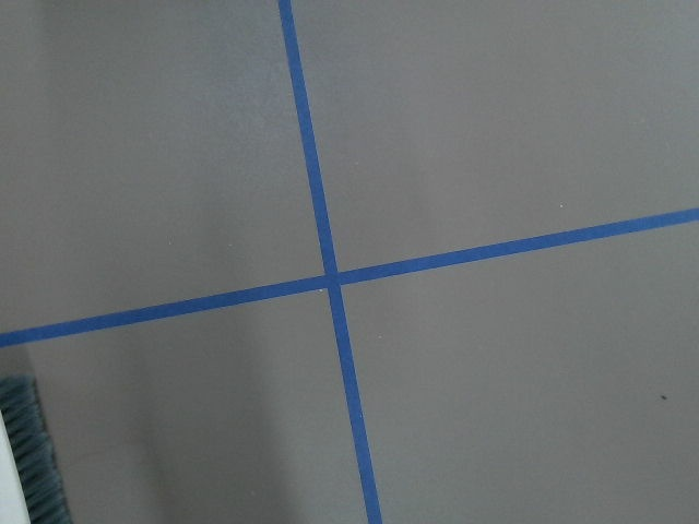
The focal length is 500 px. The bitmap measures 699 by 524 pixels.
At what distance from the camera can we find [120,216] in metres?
0.378

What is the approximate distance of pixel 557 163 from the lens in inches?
15.56

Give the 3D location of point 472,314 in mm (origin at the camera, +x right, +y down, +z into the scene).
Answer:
(92, 41, 382)

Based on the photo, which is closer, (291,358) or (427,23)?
(291,358)

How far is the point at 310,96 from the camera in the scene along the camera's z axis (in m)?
0.392

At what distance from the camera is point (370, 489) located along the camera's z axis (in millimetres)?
367

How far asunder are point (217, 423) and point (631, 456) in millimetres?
308

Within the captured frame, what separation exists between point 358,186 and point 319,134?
0.165ft

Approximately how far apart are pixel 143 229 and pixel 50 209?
0.232 feet

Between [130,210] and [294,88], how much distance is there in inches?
6.11

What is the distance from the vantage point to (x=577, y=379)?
0.380 m

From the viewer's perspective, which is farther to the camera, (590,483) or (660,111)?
(660,111)

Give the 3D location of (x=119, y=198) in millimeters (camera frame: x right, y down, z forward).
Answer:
(-174, -47, 379)

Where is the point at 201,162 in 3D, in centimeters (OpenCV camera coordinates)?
(-11.4, -7.5, 38.4)

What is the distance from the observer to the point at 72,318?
37.0 centimetres

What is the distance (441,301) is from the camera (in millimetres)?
382

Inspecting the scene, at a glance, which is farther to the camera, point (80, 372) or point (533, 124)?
point (533, 124)

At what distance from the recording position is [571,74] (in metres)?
0.402

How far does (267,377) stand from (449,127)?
23.6 cm

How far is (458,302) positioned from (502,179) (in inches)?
4.04

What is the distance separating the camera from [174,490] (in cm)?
36.2
